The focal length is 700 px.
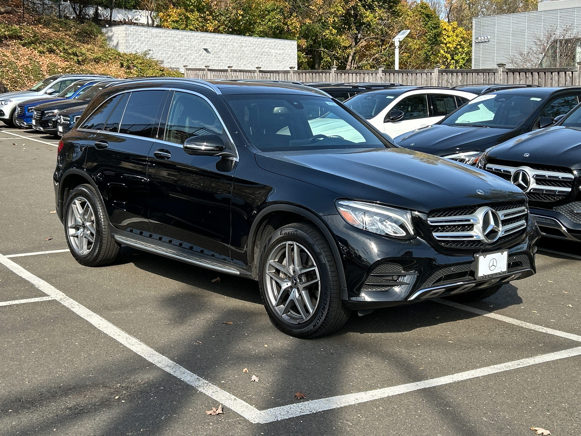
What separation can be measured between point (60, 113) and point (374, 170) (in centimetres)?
1556

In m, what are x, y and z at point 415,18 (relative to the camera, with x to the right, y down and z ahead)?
(11.13, -17.77, 62.19)

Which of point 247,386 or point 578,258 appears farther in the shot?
point 578,258

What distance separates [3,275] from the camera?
6.57 metres

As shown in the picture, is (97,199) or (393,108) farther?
(393,108)

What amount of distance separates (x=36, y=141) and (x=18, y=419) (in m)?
17.9

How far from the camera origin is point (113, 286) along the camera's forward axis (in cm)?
623

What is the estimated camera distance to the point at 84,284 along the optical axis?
6.29m

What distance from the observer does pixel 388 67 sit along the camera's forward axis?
55.2 meters

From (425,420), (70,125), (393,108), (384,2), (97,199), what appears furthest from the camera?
(384,2)

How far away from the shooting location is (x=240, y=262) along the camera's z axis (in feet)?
17.5

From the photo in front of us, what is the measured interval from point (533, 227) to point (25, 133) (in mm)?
20806

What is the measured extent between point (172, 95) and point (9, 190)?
6.63 metres

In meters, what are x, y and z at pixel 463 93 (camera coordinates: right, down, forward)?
(3.59, -2.58, 14.45)

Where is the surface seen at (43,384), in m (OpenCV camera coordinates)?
(-1.46, 0.98, 4.11)

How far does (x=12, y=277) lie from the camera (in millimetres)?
6504

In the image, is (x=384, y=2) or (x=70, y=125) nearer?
(x=70, y=125)

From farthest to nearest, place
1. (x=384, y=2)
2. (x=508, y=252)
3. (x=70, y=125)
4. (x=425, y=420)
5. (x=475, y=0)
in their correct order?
(x=475, y=0)
(x=384, y=2)
(x=70, y=125)
(x=508, y=252)
(x=425, y=420)

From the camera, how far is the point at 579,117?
882 centimetres

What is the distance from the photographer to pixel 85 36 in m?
41.5

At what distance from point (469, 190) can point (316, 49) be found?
50536mm

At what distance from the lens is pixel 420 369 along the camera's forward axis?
4387 millimetres

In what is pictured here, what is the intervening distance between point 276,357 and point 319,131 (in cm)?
219
